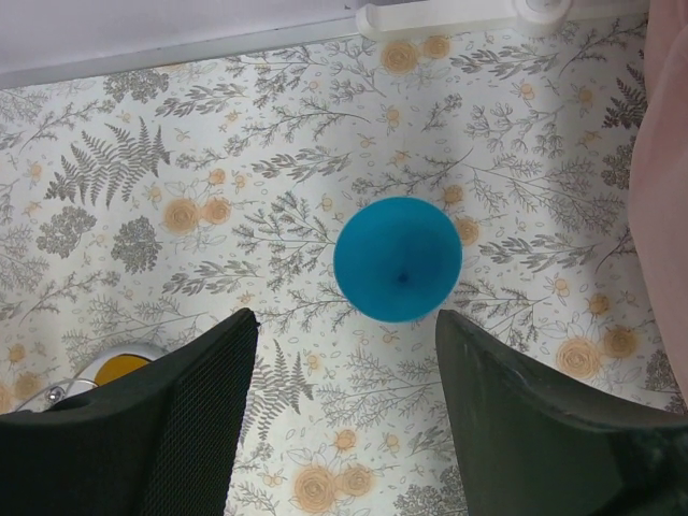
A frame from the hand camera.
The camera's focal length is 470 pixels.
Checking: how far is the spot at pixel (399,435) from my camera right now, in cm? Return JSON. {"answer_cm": 44.5}
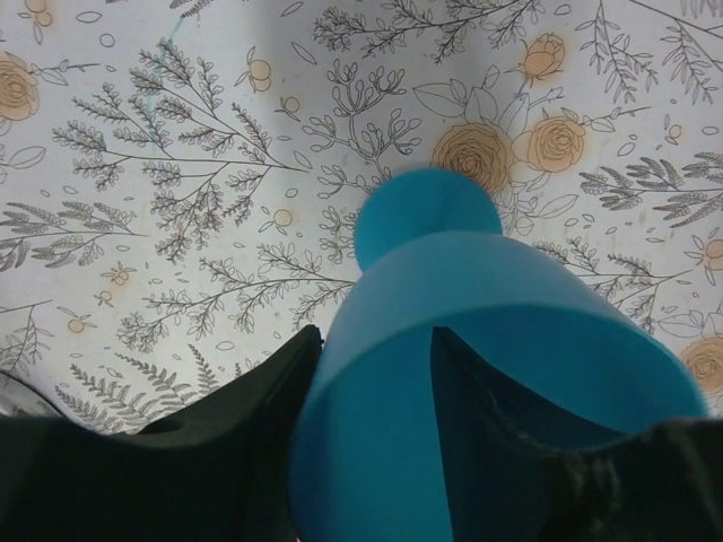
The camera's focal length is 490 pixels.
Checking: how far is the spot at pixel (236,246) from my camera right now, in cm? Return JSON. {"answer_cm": 25.6}
